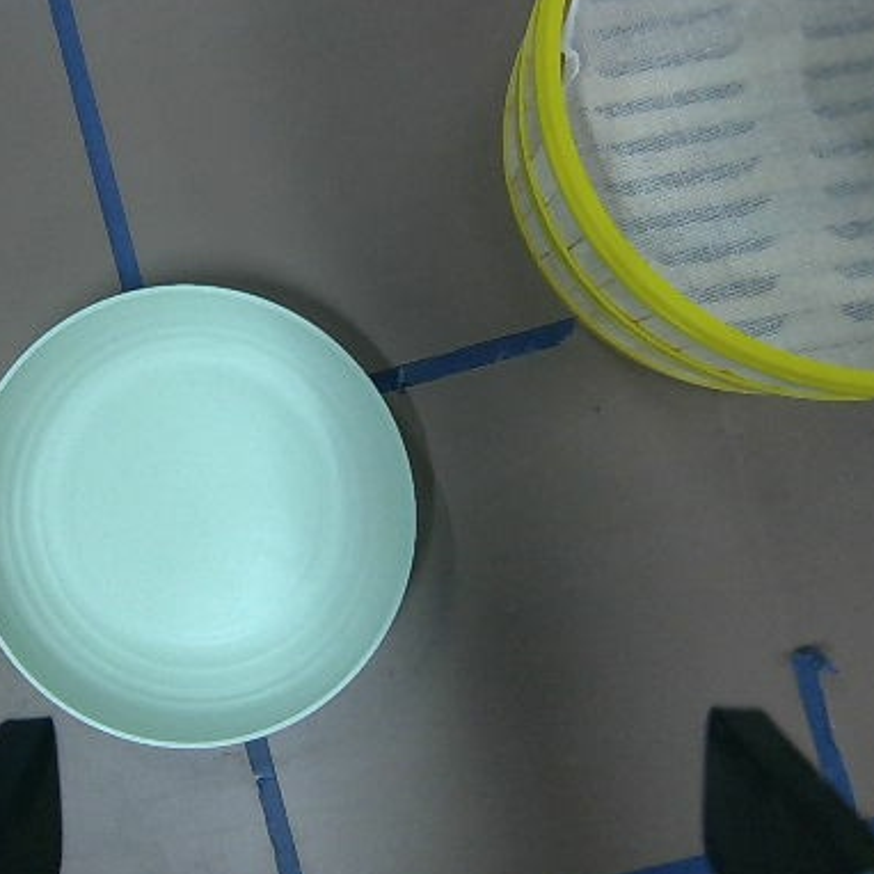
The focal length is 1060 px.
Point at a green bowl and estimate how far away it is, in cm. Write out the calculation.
Location: (186, 486)
Opposite edges: (188, 287), (188, 747)
Size in pixels = 747 − 287 = 460 px
Real size ≈ 20.0 cm
Distance from the camera = focal length × real size ÷ size in pixels = 1060 × 20.0 ÷ 460 = 46.1 cm
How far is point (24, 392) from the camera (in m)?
0.473
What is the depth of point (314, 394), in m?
0.470
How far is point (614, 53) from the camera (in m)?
0.379
